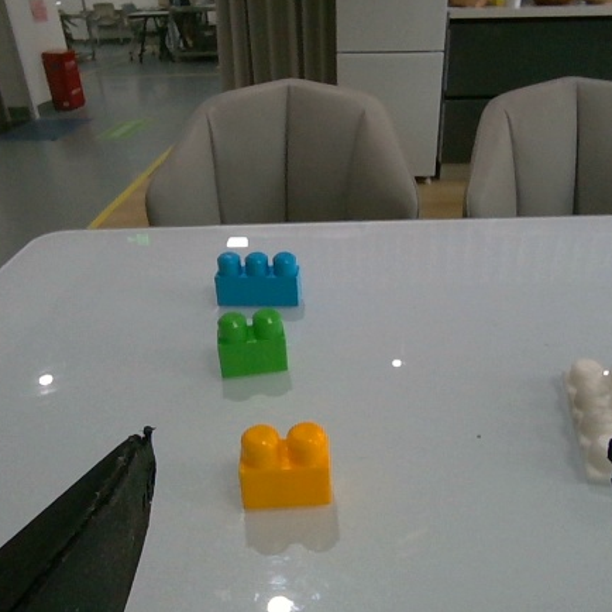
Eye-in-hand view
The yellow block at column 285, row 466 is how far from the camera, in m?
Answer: 0.385 meters
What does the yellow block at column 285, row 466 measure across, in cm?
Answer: 6.3 centimeters
